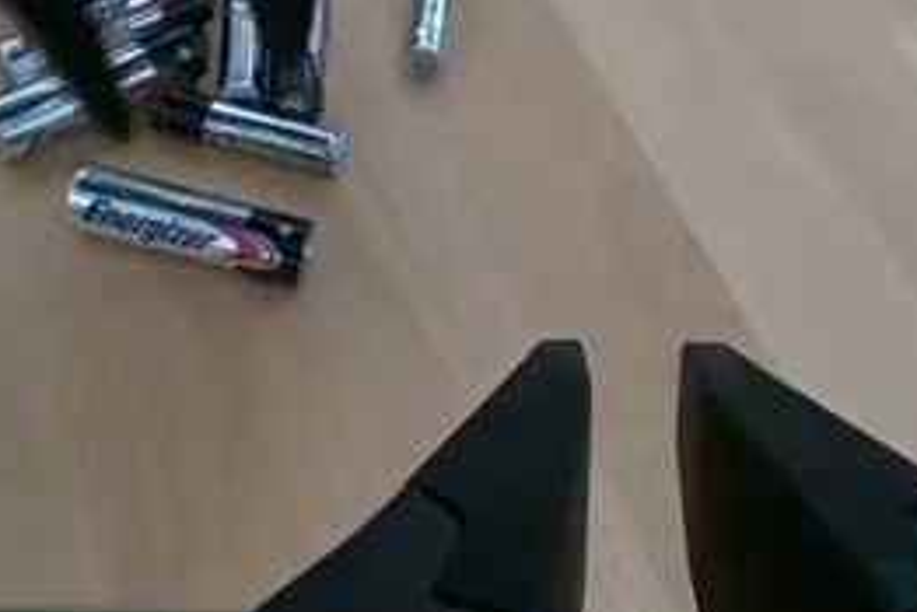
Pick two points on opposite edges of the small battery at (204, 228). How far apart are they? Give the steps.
Real size ≈ 5.1 cm
Opposite edges: (66, 192), (310, 256)
Size in the image = √((310 − 66)² + (256 − 192)²) = 252 px
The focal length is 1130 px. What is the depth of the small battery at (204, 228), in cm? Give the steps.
Distance = focal length × real size ÷ size in the image = 1130 × 5.1 ÷ 252 = 22.9 cm
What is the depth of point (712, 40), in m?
0.314
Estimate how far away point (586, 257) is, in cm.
25.9
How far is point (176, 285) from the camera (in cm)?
23.3
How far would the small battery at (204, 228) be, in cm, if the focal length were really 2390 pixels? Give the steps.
Distance = focal length × real size ÷ size in the image = 2390 × 5.1 ÷ 252 = 48.4 cm
